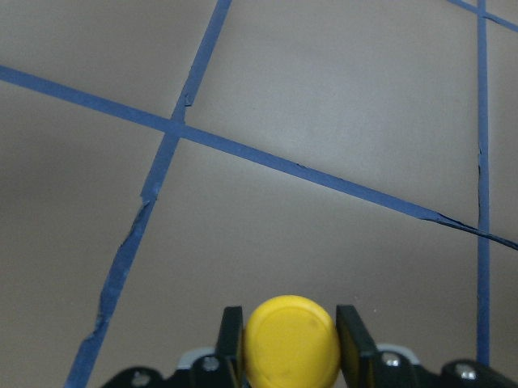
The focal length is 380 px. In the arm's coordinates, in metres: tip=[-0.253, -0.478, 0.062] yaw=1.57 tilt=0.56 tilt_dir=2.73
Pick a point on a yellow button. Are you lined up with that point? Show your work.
Yellow button: pixel (292, 347)
Going straight down, the gripper lands at: (288, 329)
Offset right in the image: about -0.005 m
Offset up in the image: about -0.007 m
Image right, in the arm's axes = (cos(yaw), sin(yaw)) = (cos(1.57), sin(1.57)) = (0.001, 1.000)
Image up, in the arm's axes = (-sin(yaw), cos(yaw)) = (-1.000, 0.001)
Move = offset right * image right + offset up * image up = -0.005 * (0.001, 1.000) + (-0.007) * (-1.000, 0.001) = (0.007, -0.005) m
Target = tip + move = (-0.253, -0.478) + (0.007, -0.005) = (-0.246, -0.483) m
Distance to move = sqrt(0.007^2 + (-0.005)^2) = 0.009 m
Lined up (within 0.02 m)? 0.009 < 0.02, so yes
